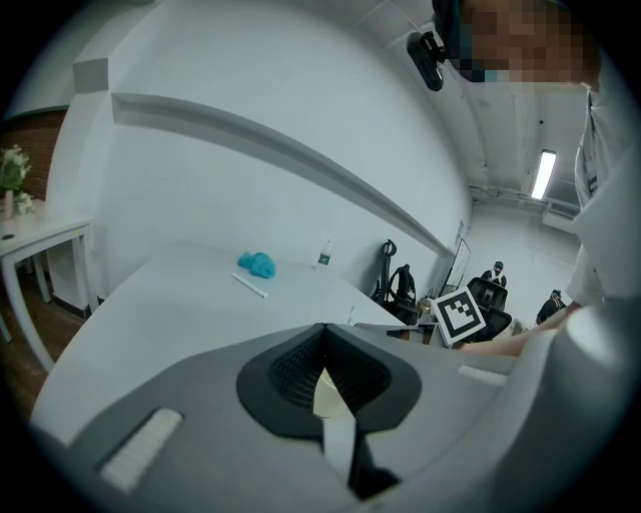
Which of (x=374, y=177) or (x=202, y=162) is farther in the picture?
(x=374, y=177)

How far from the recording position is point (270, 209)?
95.8 cm

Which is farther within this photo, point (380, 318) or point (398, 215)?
point (398, 215)

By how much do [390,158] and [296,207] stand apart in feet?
3.057

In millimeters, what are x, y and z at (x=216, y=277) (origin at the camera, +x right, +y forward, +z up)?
(-384, 483, -83)

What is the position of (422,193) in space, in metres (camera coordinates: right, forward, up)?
(1.159, 1.507, 0.705)

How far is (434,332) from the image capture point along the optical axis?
0.166 metres

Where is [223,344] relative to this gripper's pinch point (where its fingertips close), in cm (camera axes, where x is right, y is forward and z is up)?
(-21.3, 14.5, -13.4)

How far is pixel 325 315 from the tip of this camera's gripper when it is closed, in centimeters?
43.1

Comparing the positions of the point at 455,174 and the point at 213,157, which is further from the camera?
the point at 455,174

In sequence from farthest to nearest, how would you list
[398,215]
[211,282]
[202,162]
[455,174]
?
[455,174]
[398,215]
[202,162]
[211,282]

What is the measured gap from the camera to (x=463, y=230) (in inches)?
108.63

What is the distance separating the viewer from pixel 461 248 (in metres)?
2.217

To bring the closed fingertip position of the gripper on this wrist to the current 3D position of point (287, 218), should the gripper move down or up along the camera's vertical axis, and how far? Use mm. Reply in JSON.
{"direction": "up", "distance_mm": 303}

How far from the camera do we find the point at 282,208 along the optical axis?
995 mm

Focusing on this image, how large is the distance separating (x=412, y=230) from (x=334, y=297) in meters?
1.666

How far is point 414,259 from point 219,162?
2454 mm

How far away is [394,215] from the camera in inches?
60.93

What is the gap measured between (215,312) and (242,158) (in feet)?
2.910

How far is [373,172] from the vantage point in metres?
1.090

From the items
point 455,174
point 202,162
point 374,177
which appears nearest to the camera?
point 202,162

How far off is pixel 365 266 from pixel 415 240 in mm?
970

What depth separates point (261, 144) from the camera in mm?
797

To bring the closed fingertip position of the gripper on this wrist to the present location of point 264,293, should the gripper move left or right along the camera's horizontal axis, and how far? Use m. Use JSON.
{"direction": "left", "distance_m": 0.208}

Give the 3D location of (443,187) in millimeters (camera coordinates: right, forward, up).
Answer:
(1754, 1753, 969)

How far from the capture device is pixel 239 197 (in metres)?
0.842

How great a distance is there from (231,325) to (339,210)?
109.7cm
